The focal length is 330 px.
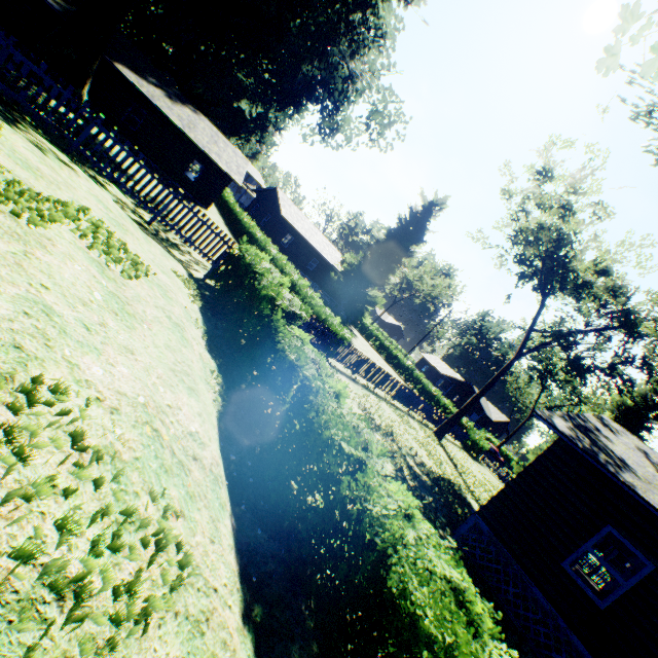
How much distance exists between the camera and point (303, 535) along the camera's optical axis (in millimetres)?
4348

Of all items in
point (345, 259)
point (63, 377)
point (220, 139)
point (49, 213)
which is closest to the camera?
point (63, 377)

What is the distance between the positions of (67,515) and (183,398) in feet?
7.40

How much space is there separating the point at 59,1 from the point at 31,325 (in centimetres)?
3110

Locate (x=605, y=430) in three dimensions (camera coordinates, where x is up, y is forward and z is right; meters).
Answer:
(-3.44, 11.17, 9.37)

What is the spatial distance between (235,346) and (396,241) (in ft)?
119

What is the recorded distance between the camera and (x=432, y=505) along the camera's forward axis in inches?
442

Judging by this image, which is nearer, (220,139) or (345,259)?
(220,139)

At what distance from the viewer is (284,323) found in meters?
7.68

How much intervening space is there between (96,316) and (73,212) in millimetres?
2513

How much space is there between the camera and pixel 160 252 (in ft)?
30.7

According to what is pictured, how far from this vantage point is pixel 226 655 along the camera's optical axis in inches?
110

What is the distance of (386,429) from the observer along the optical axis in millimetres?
14547

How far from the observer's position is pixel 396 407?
842 inches

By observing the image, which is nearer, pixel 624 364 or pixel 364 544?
pixel 364 544

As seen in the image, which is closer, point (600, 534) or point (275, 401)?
point (275, 401)

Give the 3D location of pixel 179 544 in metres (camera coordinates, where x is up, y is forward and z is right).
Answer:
(-1.70, 2.60, -1.18)

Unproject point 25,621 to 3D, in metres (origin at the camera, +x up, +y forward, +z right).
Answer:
(-1.27, 1.43, -1.32)

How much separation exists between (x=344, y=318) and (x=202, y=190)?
28.6 m

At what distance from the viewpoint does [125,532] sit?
217cm

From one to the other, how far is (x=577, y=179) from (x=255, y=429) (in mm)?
22526

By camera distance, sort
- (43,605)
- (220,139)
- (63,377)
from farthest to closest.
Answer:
1. (220,139)
2. (63,377)
3. (43,605)

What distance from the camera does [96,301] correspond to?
3.47 metres
